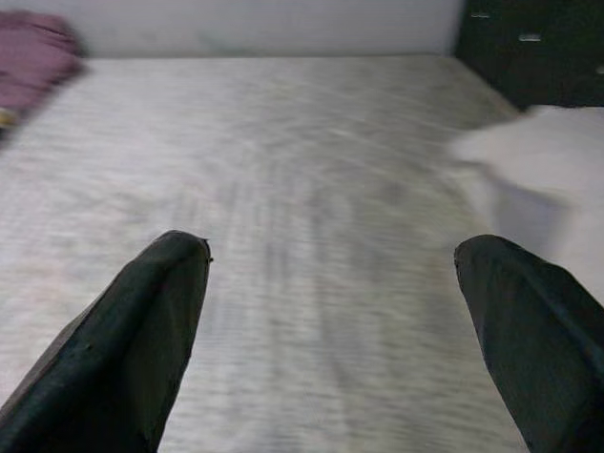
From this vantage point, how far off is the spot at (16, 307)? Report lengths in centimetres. Maybe 50.9cm.
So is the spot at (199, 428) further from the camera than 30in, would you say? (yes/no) no
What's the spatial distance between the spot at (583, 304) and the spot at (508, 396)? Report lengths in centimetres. About 2.7cm, straight-line.
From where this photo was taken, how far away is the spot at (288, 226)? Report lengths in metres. Estimated at 0.632m.
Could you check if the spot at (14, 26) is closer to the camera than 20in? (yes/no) no
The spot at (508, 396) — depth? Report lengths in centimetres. The depth is 8.2cm.
